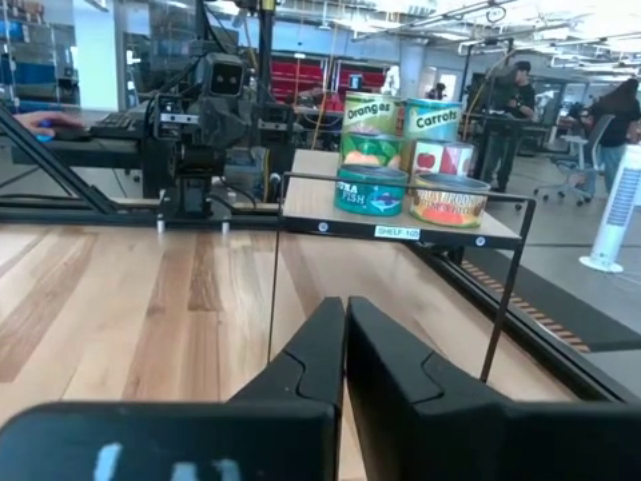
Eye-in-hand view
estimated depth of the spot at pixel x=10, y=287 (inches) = 19.0
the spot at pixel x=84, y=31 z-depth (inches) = 139.2
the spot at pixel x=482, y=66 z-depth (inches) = 154.6
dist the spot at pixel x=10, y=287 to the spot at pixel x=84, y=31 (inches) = 152.9
